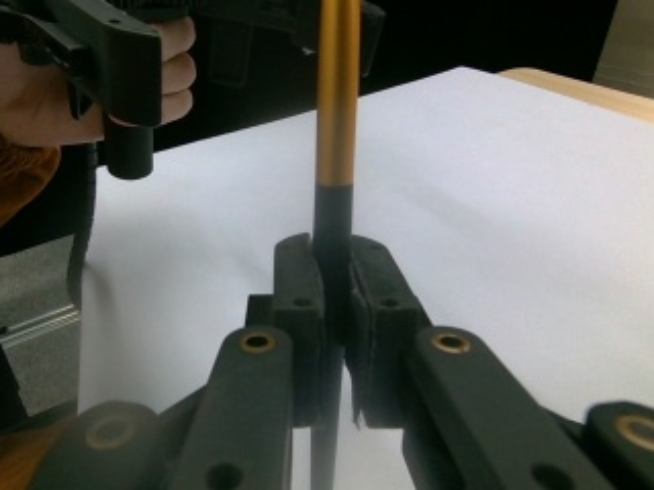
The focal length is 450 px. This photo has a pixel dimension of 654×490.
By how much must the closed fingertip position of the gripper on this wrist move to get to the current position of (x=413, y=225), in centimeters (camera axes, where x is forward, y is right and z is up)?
(22.1, 6.4, 2.0)

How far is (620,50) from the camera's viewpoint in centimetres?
146.6

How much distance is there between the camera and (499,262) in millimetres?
293

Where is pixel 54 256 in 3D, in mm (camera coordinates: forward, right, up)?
(1466, -954, -39)

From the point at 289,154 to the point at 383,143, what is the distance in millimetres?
95

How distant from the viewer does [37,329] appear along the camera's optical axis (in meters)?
1.18

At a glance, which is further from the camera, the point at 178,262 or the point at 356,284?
the point at 178,262

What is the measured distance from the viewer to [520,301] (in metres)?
0.27

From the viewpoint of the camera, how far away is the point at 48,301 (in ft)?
4.19

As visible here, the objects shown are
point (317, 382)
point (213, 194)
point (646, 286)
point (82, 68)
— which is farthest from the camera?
point (213, 194)

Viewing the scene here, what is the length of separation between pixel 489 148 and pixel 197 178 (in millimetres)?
277

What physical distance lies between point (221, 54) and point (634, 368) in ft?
0.81

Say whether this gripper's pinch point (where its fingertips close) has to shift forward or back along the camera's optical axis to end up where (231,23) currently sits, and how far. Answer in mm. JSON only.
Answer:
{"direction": "forward", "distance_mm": 79}

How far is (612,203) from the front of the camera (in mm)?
332

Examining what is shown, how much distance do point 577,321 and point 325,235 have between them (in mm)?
213

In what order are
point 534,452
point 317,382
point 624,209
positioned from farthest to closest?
point 624,209
point 317,382
point 534,452

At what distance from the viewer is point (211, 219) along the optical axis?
0.37 m

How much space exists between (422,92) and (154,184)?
0.33 metres

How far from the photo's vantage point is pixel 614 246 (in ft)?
0.97

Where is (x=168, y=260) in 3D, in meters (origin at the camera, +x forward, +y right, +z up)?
(0.330, -0.121, -0.012)

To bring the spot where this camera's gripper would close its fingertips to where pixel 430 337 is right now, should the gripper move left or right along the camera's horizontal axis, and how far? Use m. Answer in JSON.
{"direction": "right", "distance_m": 0.017}

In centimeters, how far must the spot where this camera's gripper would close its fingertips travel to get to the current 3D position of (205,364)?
16.3

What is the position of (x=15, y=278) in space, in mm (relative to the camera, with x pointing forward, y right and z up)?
(1392, -1045, -113)

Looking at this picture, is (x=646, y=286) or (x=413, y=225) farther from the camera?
(x=413, y=225)

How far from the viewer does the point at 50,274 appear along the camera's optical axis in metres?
1.38
